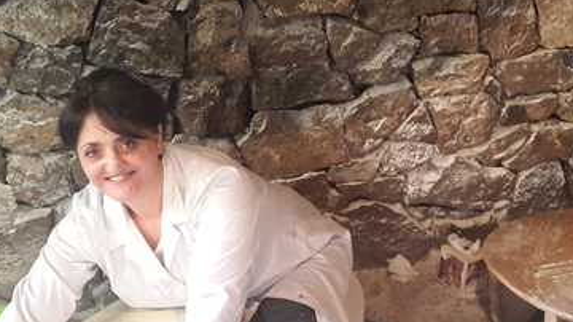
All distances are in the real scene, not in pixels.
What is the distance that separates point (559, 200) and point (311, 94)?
43.9 inches

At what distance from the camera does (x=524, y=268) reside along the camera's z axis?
2388 mm

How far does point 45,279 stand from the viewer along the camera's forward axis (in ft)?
7.70

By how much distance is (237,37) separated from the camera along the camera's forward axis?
268 centimetres

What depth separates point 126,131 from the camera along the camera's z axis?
83.9 inches

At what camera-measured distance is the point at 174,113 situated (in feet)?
8.98

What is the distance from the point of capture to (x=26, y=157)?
9.12ft

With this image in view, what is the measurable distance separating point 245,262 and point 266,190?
1.01ft

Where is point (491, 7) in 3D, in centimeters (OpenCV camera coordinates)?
(74, -55, 274)

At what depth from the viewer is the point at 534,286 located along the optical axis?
229 centimetres

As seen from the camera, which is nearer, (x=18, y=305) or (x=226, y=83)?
(x=18, y=305)

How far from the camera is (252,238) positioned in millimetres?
2223

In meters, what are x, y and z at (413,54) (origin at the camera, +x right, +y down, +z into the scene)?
(0.46, -0.38, 2.79)

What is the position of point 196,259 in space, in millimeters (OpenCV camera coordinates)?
(-238, 267, 2189)

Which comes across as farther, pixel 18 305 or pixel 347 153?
pixel 347 153

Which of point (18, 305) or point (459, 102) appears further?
point (459, 102)

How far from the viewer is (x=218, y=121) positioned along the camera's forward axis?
2755mm

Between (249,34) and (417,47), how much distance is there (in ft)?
1.98

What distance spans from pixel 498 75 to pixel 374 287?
0.95m

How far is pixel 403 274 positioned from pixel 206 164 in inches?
43.7

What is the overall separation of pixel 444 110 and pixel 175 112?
967 mm
